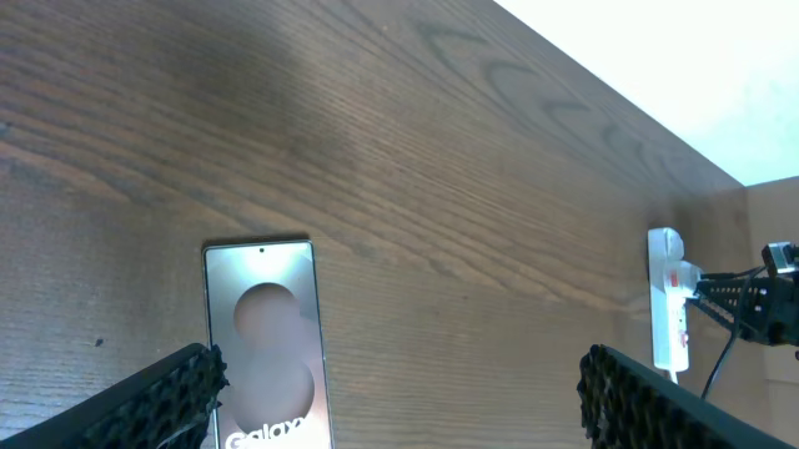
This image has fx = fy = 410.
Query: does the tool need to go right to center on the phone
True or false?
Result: false
